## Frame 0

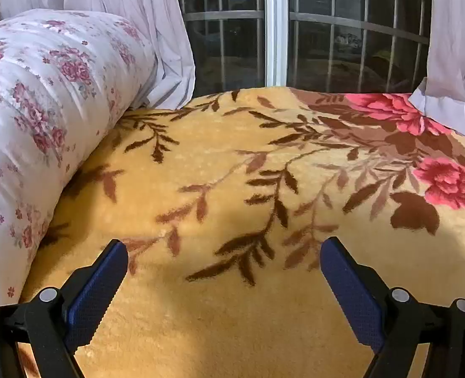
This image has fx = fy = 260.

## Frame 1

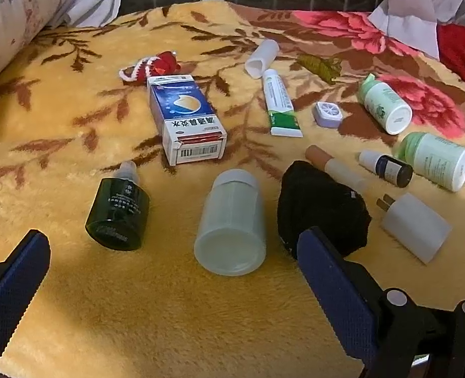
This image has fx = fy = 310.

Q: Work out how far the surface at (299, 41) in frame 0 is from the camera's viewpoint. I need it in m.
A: 0.640
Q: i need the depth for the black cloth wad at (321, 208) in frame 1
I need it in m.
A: 0.167
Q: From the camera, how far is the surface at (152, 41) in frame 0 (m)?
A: 0.533
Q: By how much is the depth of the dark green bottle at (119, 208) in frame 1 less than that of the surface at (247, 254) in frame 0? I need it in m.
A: 0.086
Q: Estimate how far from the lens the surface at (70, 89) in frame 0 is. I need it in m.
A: 0.265
